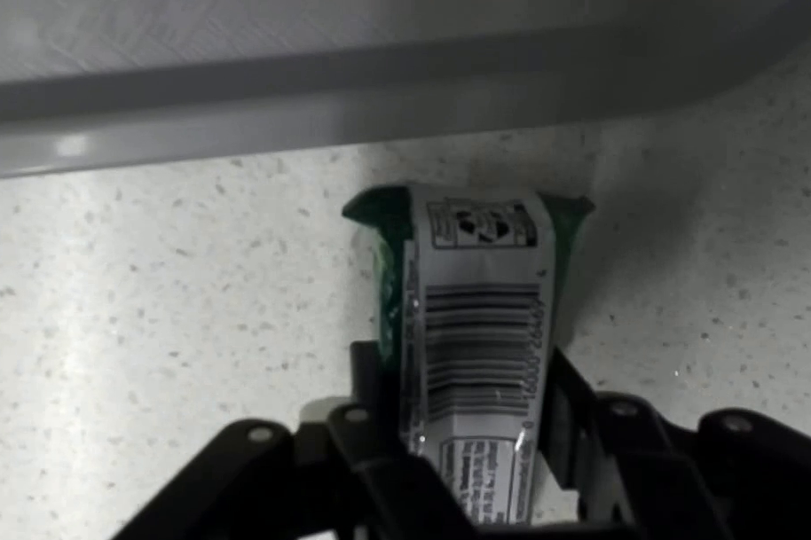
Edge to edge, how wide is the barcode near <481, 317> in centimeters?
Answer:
2.6cm
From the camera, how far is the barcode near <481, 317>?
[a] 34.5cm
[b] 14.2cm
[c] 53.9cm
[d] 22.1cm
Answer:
b
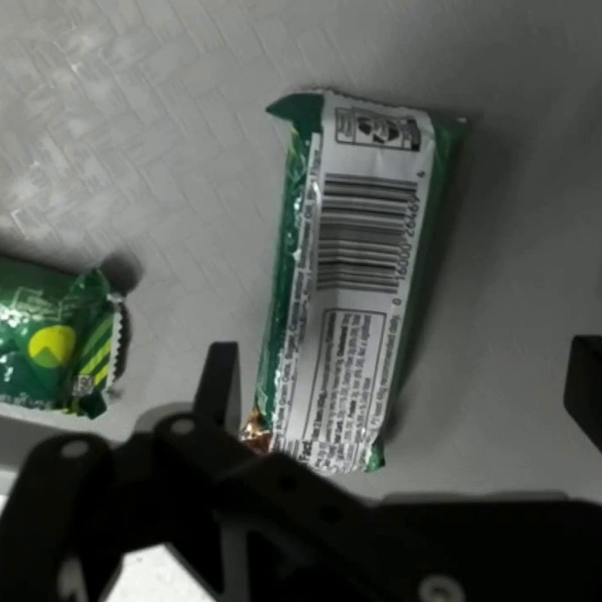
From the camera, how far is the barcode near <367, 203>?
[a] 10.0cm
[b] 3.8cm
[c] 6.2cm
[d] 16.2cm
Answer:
d
